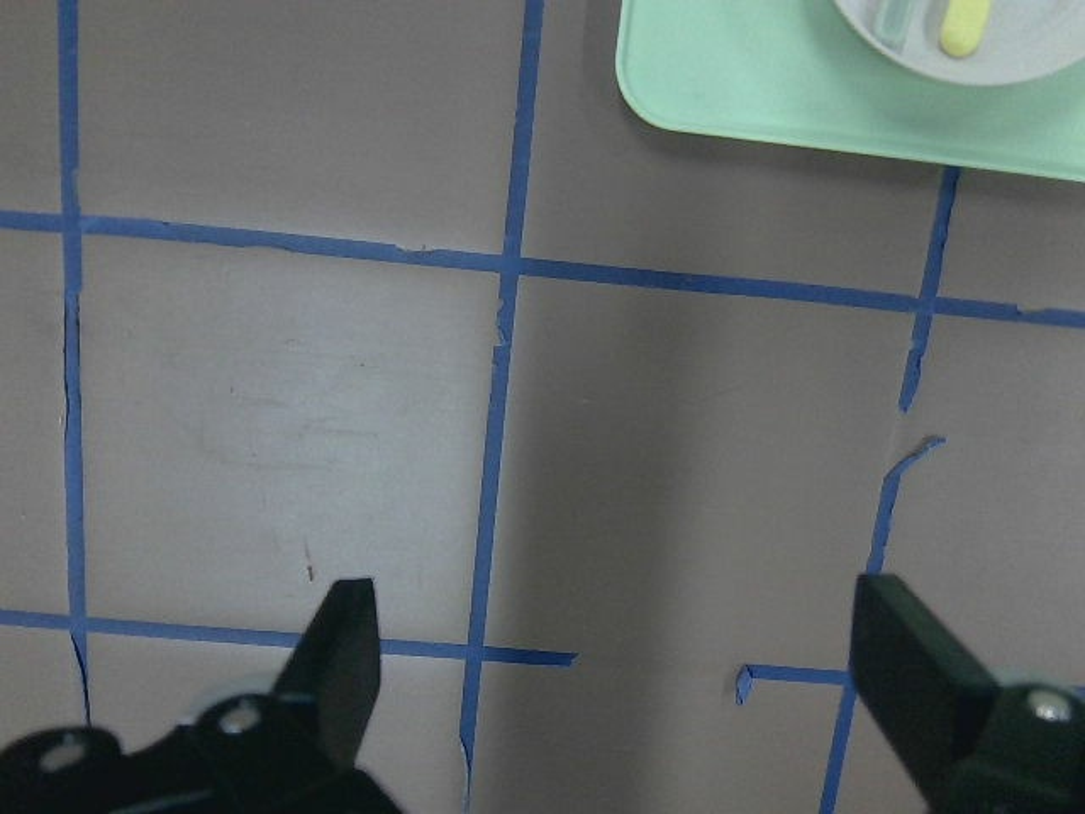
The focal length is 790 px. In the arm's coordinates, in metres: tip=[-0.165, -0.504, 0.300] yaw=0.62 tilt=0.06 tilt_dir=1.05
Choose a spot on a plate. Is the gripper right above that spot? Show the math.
Plate: pixel (1034, 38)
Going straight down, the gripper lands at: (558, 377)
Offset right in the image: about 0.254 m
Offset up in the image: about 0.179 m
Image right, in the arm's axes = (cos(yaw), sin(yaw)) = (cos(0.62), sin(0.62)) = (0.814, 0.581)
Image up, in the arm's axes = (-sin(yaw), cos(yaw)) = (-0.581, 0.814)
Move = offset right * image right + offset up * image up = 0.254 * (0.814, 0.581) + 0.179 * (-0.581, 0.814) = (0.103, 0.293) m
Target = tip + move = (-0.165, -0.504) + (0.103, 0.293) = (-0.062, -0.211) m
Length of the move = sqrt(0.103^2 + 0.293^2) = 0.311 m
Lined up (within 0.02 m)? 0.311 >= 0.02, so no
